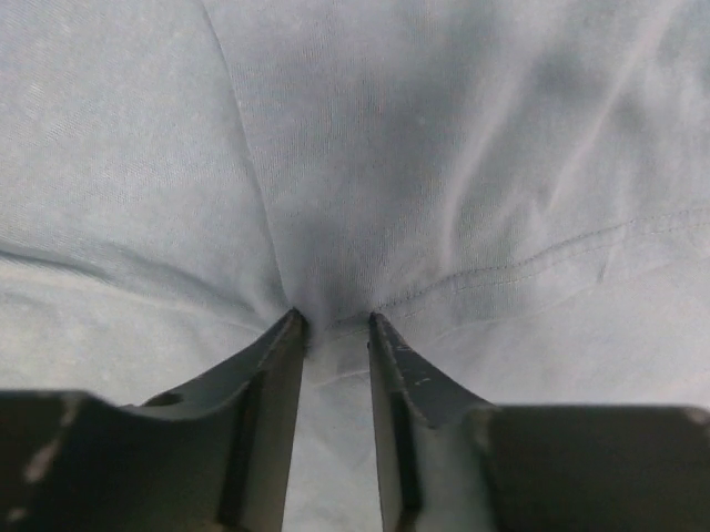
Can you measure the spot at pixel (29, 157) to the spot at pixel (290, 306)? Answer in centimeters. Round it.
Just about 9 centimeters.

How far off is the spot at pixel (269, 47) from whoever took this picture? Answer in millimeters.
Depth: 118 millimeters.

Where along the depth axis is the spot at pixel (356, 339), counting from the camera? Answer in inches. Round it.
I'd estimate 6 inches.

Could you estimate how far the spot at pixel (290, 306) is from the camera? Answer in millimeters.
About 154 millimeters.

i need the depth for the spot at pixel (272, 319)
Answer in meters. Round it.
Somewhere near 0.16 meters.

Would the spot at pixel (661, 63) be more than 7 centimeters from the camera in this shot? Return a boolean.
true

